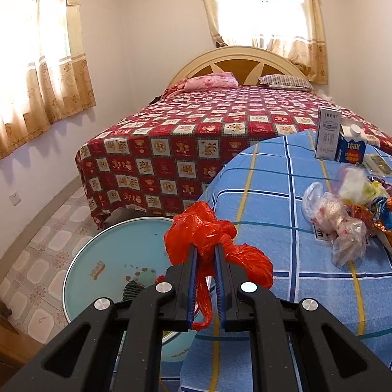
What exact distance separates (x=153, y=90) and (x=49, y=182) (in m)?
1.906

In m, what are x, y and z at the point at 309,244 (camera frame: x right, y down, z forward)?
(0.145, 0.061, 0.218)

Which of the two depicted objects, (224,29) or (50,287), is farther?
(224,29)

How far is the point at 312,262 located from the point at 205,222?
0.514 ft

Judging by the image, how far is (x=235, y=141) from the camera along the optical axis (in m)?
0.700

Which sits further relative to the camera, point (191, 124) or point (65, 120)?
point (65, 120)

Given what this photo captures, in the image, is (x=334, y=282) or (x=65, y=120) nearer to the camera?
(x=334, y=282)

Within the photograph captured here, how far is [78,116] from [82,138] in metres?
0.239

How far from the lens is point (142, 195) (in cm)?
97.6

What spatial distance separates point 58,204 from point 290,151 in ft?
6.120

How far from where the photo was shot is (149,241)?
1.133ft

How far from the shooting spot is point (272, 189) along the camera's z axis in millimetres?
326

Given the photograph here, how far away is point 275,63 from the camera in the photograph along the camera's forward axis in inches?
76.98

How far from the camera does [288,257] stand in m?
0.207

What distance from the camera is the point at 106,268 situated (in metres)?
0.321

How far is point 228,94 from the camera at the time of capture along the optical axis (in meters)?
1.559

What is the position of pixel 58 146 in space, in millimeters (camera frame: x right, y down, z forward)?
(-1278, -462, 1482)
